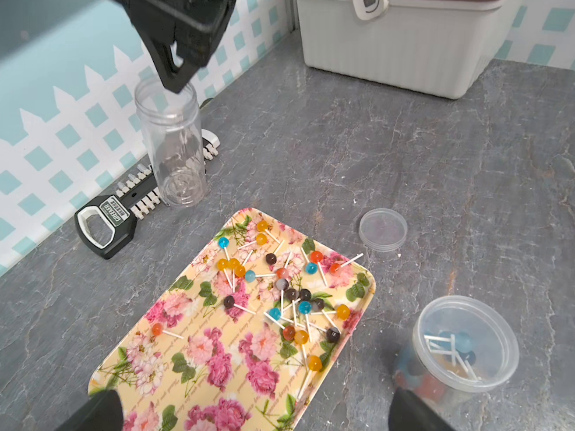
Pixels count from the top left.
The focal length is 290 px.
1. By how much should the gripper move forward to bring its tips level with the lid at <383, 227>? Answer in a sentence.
Along where the gripper points, the separation between its tips and the lid at <383, 227> is 278 millimeters.
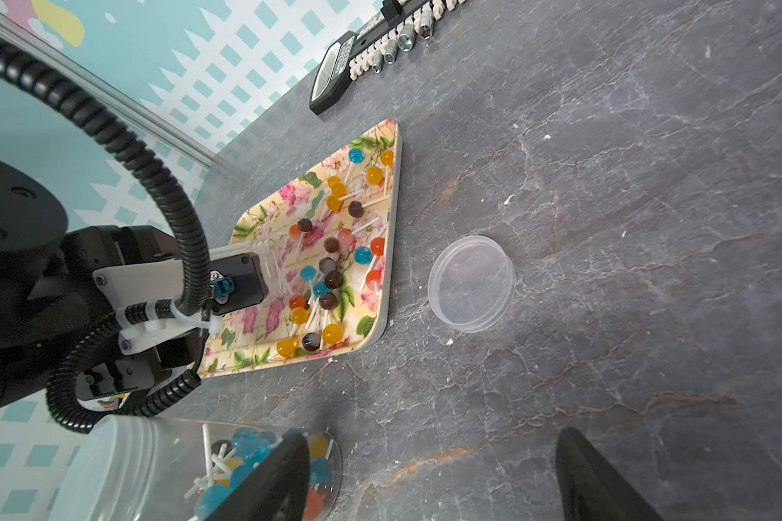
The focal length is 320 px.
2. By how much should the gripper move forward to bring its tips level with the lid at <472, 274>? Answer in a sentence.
Along where the gripper points, the separation between its tips and the lid at <472, 274> is 117 millimeters.
